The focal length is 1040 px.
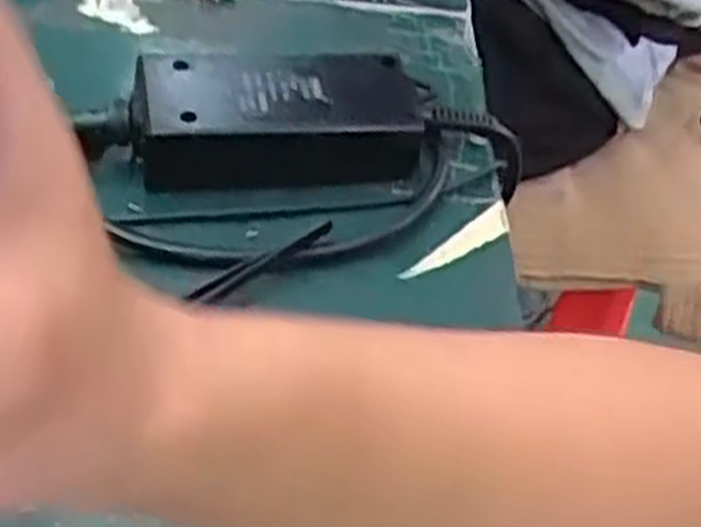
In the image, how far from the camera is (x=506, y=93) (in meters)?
0.794

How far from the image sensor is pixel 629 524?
0.946 ft

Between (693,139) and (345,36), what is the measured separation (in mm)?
458

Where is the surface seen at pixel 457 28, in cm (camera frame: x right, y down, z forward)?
(5.3, -11.7, 52.4)

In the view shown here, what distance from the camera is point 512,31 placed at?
2.524 ft

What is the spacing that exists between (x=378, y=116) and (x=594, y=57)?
1.273ft

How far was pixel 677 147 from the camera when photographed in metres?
0.884

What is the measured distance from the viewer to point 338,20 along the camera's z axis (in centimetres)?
53.6

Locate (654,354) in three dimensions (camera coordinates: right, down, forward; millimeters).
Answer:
(91, 27, 318)

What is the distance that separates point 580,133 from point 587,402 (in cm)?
58.1

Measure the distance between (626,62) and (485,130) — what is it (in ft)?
1.155

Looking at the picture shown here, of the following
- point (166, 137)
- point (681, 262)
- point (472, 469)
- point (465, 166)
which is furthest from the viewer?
point (681, 262)

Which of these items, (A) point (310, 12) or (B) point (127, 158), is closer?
(B) point (127, 158)

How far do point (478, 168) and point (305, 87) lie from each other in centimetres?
8.5

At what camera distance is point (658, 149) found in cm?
87.9

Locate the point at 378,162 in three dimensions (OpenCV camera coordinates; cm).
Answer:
(1.2, -4.3, 44.2)

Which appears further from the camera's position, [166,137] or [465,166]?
[465,166]

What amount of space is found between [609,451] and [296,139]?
0.194 metres

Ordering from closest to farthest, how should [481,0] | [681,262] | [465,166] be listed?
[465,166], [481,0], [681,262]

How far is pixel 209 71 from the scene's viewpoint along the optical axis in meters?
0.438

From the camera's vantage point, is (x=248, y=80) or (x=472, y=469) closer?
(x=472, y=469)

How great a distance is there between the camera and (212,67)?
44.1cm

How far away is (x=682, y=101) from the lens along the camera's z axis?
97.3 cm
